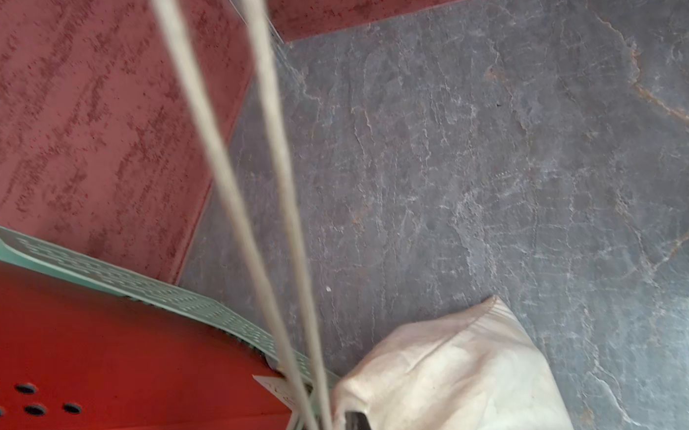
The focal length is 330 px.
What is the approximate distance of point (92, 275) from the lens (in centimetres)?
28.1

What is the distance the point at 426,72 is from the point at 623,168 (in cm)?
27.7

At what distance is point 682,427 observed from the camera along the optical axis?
25.6 centimetres

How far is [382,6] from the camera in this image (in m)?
0.656

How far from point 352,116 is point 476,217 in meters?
0.250

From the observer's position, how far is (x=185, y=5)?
59.0cm

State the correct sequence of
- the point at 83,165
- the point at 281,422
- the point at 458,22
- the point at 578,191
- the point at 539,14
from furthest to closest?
1. the point at 458,22
2. the point at 539,14
3. the point at 83,165
4. the point at 578,191
5. the point at 281,422

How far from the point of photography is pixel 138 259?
0.510 metres

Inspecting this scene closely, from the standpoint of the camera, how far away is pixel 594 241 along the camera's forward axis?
0.335 metres

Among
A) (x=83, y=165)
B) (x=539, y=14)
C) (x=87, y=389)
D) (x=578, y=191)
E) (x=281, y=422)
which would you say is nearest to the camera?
(x=87, y=389)

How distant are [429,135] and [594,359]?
299 millimetres

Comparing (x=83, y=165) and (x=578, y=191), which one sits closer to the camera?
(x=578, y=191)

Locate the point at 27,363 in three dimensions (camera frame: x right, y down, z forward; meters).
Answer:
(-0.158, 0.069, 0.156)

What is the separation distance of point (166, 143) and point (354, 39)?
1.193 feet

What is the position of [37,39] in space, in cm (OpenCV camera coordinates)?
(-36.8, -19.6, 40.4)

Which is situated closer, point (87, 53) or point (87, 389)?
point (87, 389)

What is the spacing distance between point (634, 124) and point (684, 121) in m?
0.039

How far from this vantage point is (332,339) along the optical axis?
1.299ft

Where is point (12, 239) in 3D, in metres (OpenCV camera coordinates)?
(-0.273, 0.019, 0.264)

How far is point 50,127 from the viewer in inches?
16.21

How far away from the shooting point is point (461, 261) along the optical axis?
37.7 centimetres

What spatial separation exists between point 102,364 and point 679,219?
480 millimetres
